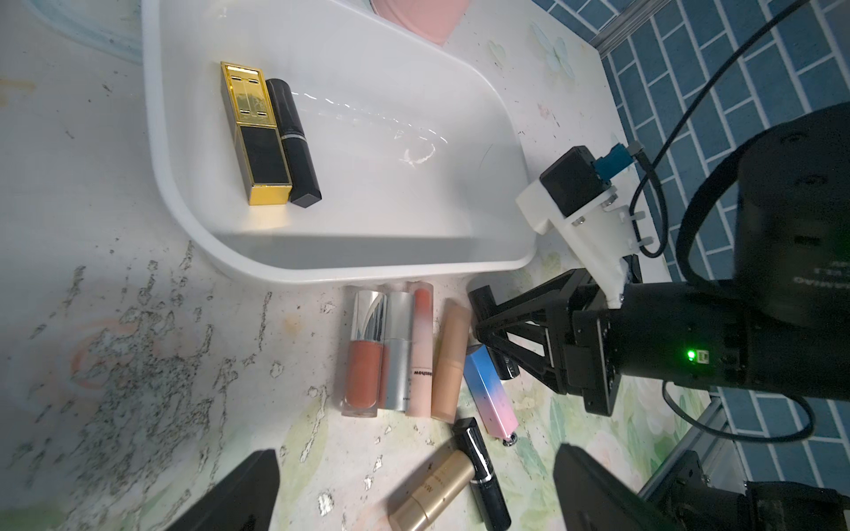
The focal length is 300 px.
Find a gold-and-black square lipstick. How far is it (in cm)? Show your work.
Position in the image: (261, 157)
Opposite edges: (234, 137), (276, 126)
Apparent size = √((276 - 234)² + (137 - 126)²) = 43 px
Physical size ≈ 2.4 cm
Depth = focal length × physical size / apparent size = 300 × 2.4 / 43 = 16.7 cm
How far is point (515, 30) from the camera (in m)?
0.458
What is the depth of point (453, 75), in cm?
24.2
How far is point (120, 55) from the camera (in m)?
0.169
